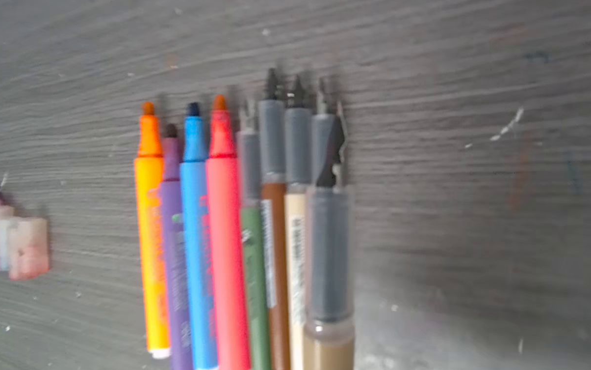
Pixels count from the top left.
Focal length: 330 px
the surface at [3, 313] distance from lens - 0.296 meters
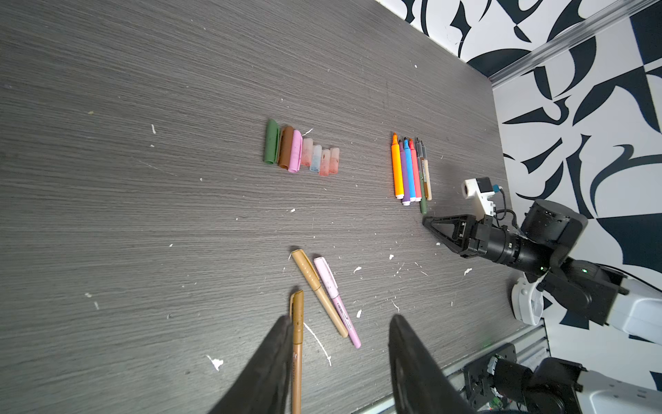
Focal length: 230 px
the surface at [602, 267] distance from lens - 0.344 meters
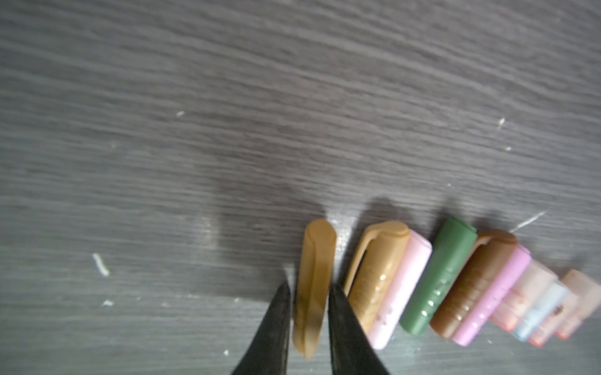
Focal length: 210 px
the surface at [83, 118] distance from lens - 0.061 meters
